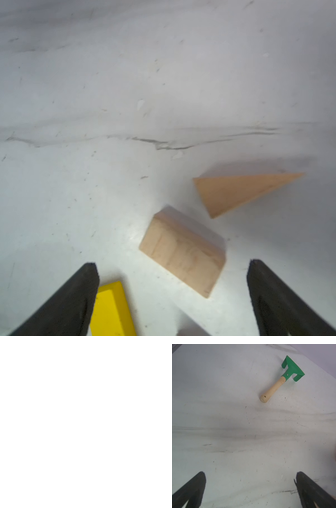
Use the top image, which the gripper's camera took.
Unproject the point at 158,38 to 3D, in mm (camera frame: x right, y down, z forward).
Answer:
(-8, -110, 170)

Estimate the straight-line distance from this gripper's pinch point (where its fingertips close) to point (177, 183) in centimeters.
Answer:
7.3

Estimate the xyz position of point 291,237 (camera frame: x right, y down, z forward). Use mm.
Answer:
(87, 46, 133)

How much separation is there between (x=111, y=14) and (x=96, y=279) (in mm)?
215

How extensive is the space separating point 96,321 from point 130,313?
2.6cm

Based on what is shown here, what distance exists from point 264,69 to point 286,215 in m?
0.104

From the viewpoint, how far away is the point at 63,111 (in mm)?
195

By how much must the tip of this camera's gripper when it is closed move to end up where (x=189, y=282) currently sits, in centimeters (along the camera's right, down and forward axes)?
(1.3, 2.8, 4.2)

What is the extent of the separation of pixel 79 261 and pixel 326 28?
270mm

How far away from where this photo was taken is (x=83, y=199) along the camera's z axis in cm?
18.2

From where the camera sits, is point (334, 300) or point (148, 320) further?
point (148, 320)

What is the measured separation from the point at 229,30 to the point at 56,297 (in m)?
0.195

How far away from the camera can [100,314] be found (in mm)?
155

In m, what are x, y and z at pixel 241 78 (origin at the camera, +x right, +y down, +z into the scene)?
(0.059, -0.066, 0.148)

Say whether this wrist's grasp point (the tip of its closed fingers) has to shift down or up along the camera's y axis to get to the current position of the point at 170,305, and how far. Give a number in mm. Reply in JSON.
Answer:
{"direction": "down", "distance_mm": 55}

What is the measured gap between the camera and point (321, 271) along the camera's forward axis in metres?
0.127

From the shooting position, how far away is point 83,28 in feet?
0.637

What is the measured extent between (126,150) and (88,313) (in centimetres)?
11.5

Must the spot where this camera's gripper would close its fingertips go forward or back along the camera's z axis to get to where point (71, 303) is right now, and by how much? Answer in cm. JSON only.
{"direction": "back", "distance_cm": 2.1}

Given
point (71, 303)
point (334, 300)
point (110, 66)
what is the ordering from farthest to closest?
point (110, 66) > point (334, 300) > point (71, 303)

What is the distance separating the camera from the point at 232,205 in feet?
0.388

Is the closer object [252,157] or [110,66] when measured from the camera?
[252,157]

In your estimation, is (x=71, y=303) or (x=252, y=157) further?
(x=252, y=157)

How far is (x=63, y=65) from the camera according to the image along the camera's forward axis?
0.651 feet

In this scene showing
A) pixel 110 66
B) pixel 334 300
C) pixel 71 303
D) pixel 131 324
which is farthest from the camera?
pixel 110 66

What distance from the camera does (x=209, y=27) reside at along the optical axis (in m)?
0.157

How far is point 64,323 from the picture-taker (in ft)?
0.231
